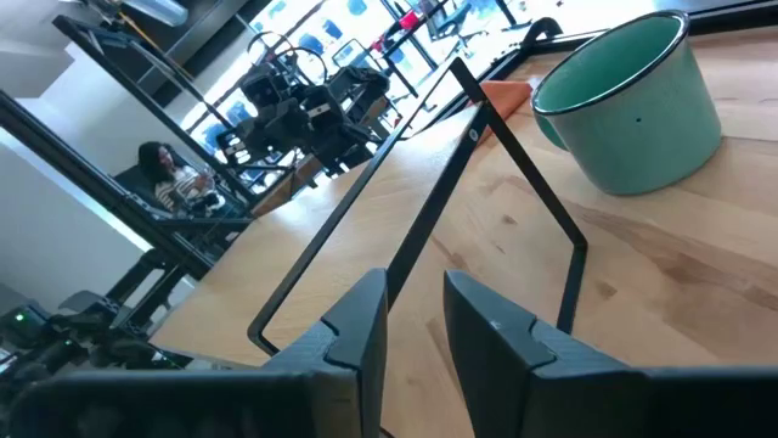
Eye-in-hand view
the teal mug forward distance from tips along the tool axis	7.0 inches.
hand lateral shift for the teal mug	Right 5.8 inches.
wrist frame vert delta from the gripper's centerline to the teal mug	Up 1.4 inches.
